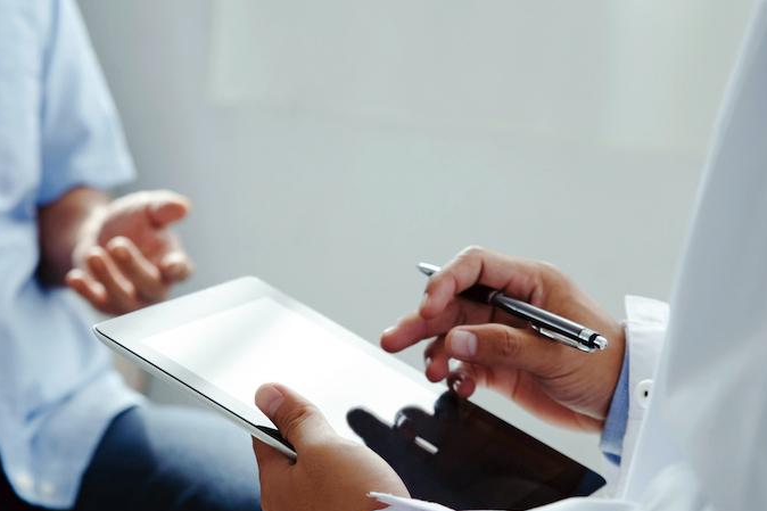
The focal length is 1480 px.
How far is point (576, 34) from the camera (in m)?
1.331
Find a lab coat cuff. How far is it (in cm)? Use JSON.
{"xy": [642, 367], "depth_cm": 94.7}
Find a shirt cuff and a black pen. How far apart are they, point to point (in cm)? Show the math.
Shirt cuff: pixel (617, 414), depth ≈ 96.6 cm
Black pen: pixel (534, 316), depth ≈ 93.0 cm
Difference across the image ≈ 8.8 cm
Depth difference = 96.6 - 93.0 = 3.6 cm
Total distance = √(difference across the image² + depth difference²) = √(8.8² + 3.6²) = 9.5 cm
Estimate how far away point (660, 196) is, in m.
1.339
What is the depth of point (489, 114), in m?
1.403
